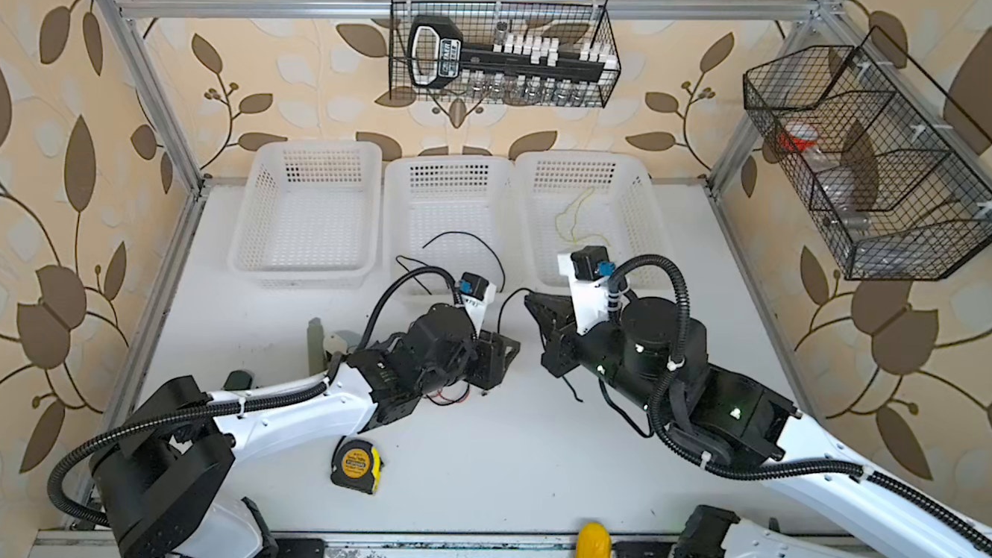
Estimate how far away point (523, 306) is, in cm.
68.8
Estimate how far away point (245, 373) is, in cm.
93.3
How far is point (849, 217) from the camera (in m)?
0.736
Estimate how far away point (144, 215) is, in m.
1.066
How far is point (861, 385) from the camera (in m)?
0.858
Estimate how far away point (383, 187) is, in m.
1.077
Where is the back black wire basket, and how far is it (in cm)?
(454, 41), 83.4 cm
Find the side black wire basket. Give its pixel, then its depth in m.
(867, 143), 0.809 m
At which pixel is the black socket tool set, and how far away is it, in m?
(438, 55), 0.856 m
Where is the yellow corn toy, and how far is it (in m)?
(591, 554), 0.734 m
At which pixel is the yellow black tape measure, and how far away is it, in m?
(357, 465), 0.813 m
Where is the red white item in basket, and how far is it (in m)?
(800, 136), 0.815 m
